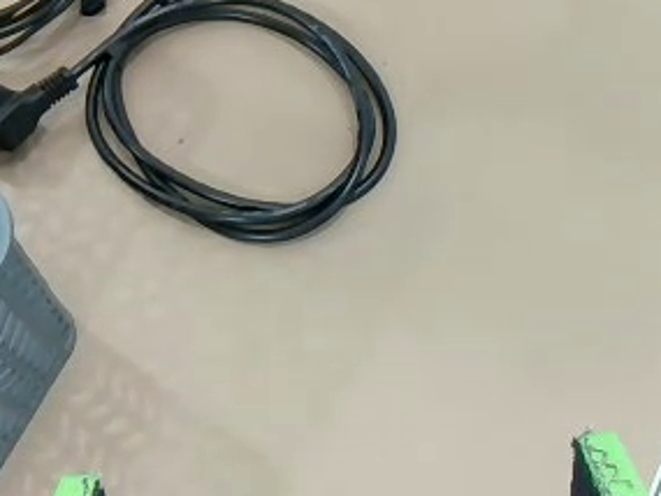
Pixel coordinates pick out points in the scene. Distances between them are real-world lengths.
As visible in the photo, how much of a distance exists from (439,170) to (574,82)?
9.8cm

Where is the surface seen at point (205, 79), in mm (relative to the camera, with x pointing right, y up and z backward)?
(-68, 91, -446)

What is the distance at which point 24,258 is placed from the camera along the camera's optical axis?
30.0 cm

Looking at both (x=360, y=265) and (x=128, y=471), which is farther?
(x=360, y=265)

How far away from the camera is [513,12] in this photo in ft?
1.522

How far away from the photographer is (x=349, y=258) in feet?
1.352

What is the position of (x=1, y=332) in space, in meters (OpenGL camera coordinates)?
(-0.129, -0.034, -0.309)

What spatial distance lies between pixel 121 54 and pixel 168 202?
0.094m

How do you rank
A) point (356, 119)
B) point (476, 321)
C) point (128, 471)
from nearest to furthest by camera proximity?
point (128, 471), point (476, 321), point (356, 119)

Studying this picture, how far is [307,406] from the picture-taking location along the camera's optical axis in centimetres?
38.7

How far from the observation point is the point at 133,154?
16.51 inches

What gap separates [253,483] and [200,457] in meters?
0.027

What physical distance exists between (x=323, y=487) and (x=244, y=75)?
22.1 cm

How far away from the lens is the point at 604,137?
0.436 meters

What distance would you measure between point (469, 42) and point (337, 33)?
0.075 metres

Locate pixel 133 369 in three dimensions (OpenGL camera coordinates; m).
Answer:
(-0.094, -0.059, -0.391)

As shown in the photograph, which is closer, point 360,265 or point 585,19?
point 360,265

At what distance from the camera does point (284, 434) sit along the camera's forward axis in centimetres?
38.2

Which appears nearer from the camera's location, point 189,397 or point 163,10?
point 189,397

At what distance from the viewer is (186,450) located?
0.379 metres

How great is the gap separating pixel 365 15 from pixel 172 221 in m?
0.161

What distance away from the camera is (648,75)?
451mm

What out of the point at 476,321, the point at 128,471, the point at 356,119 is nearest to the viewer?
the point at 128,471
